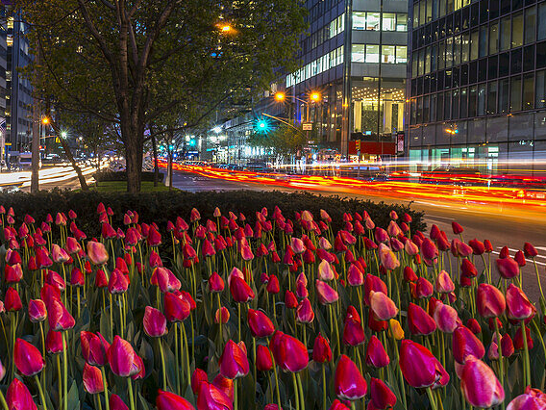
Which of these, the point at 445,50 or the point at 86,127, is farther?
the point at 445,50

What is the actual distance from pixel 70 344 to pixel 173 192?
30.4 feet

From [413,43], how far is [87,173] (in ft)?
110

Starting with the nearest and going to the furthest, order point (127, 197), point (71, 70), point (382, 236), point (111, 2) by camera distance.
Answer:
point (382, 236)
point (127, 197)
point (111, 2)
point (71, 70)

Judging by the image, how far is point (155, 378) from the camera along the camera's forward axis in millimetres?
3676

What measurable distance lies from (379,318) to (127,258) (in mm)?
3849

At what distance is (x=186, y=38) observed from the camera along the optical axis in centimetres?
2049

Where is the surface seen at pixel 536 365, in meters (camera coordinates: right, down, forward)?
(1.30, 0.79, 3.84)

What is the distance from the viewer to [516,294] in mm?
3298

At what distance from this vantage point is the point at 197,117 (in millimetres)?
28244

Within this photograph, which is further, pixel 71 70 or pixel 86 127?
pixel 86 127

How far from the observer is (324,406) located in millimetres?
3030

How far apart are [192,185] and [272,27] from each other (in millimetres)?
34027

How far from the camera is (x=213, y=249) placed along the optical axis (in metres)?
5.52

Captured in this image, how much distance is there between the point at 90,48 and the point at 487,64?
127ft

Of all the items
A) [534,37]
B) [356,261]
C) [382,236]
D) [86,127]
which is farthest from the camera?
[534,37]

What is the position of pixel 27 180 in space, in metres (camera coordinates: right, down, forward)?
(-18.93, -1.86, 53.38)

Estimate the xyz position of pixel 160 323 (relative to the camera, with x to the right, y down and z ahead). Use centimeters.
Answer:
(-44, 46, 279)

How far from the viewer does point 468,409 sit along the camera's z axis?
2.92 meters

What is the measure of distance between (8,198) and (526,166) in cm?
4196

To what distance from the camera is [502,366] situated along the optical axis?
10.7ft

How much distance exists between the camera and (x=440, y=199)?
39986 mm

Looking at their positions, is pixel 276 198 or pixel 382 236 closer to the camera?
pixel 382 236
